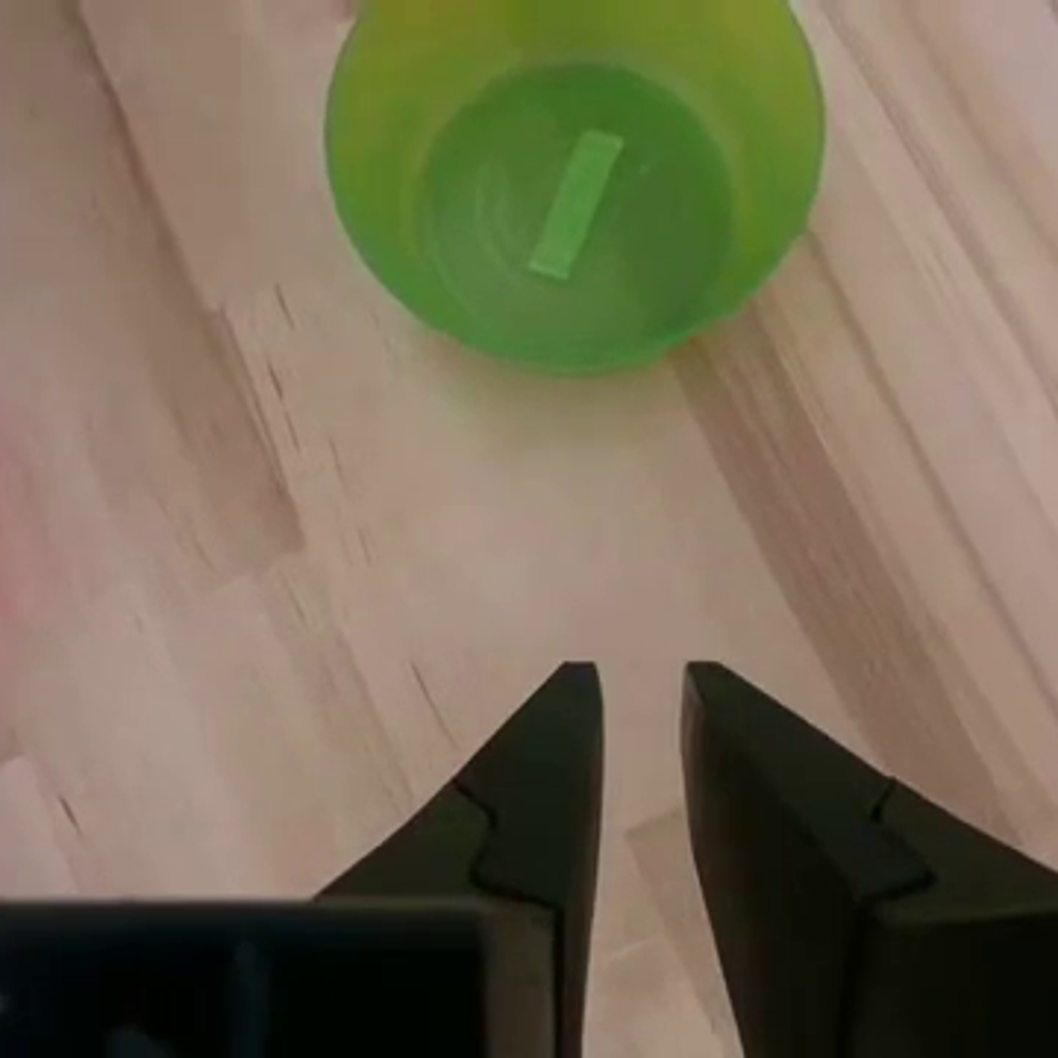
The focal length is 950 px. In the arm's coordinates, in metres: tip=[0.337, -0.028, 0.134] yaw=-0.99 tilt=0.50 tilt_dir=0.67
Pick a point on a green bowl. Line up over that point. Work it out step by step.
Green bowl: at (577, 177)
Going straight down, the gripper lands at: (627, 678)
Gap right in the picture ≈ -0.014 m
Gap up in the picture ≈ 0.143 m
Picture right, in the arm's axes = (cos(yaw), sin(yaw)) = (cos(-0.99), sin(-0.99)) = (0.549, -0.836)
Picture up, in the arm's axes = (-sin(yaw), cos(yaw)) = (0.836, 0.549)
Move = gap right × picture right + gap up × picture up = -0.014 × (0.549, -0.836) + 0.143 × (0.836, 0.549) = (0.112, 0.090) m
Target = tip + move = (0.337, -0.028) + (0.112, 0.090) = (0.449, 0.062) m
Distance to move = √(0.112² + 0.090²) = 0.144 m
Lined up to begin with (within 0.02 m)? 0.144 ≥ 0.02, so no
